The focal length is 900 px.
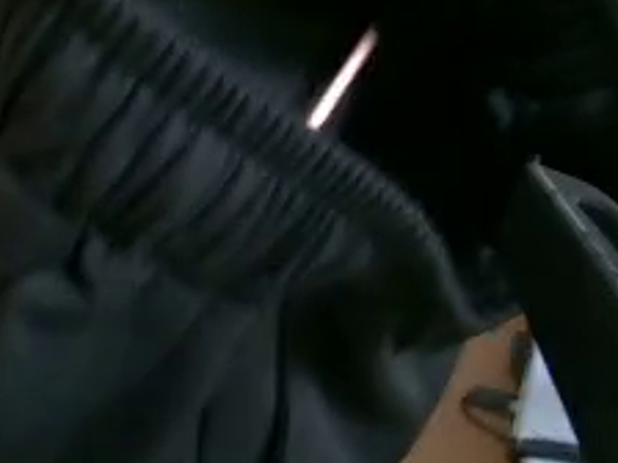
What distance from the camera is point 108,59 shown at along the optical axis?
168 mm

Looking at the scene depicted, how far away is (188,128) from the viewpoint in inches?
6.92

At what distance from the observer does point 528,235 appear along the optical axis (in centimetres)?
16.9

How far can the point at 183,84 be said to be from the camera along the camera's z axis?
171mm

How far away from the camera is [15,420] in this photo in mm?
188
